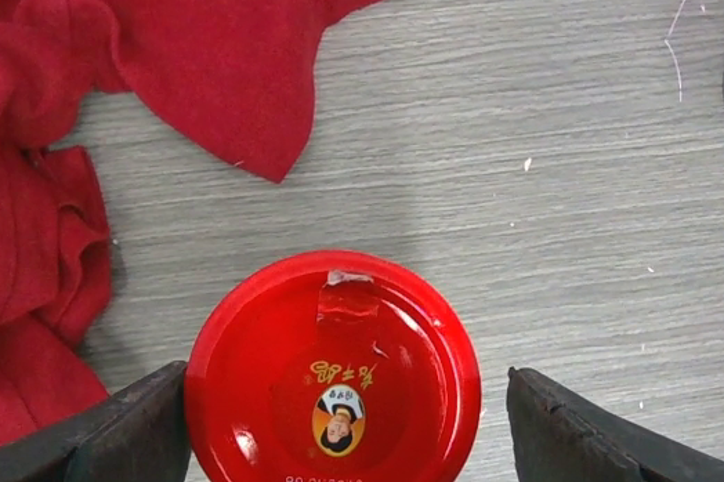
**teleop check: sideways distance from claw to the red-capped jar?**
left 0.3 centimeters

